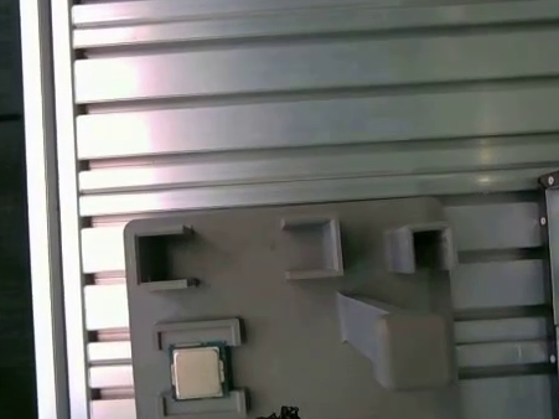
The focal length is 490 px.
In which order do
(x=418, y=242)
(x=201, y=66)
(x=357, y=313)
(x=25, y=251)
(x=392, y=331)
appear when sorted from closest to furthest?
(x=392, y=331)
(x=357, y=313)
(x=418, y=242)
(x=201, y=66)
(x=25, y=251)

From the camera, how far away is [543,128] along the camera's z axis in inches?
13.99

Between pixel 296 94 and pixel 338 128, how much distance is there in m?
0.038

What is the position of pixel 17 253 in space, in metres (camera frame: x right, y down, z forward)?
(-0.646, 0.108, 1.166)

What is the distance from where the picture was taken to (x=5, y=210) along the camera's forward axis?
1.179 meters

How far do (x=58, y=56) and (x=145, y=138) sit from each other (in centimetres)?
8.7

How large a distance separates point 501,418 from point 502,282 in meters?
0.093

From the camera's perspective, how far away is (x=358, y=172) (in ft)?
1.137

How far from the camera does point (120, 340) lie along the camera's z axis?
329 mm

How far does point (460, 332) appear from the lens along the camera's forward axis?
33.8 cm

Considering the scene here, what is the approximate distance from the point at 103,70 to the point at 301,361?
246mm

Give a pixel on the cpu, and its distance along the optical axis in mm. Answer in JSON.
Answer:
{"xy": [200, 371], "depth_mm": 308}

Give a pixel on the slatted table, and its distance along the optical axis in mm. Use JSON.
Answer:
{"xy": [288, 78], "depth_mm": 351}

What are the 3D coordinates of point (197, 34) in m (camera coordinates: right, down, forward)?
(-0.058, -0.124, 0.352)

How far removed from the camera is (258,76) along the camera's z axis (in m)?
0.350

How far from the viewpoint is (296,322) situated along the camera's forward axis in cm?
32.7

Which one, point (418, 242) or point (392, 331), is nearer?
point (392, 331)

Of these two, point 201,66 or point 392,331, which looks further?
point 201,66

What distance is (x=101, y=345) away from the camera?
32.8cm

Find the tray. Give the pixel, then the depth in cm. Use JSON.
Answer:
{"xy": [275, 314], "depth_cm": 32.7}
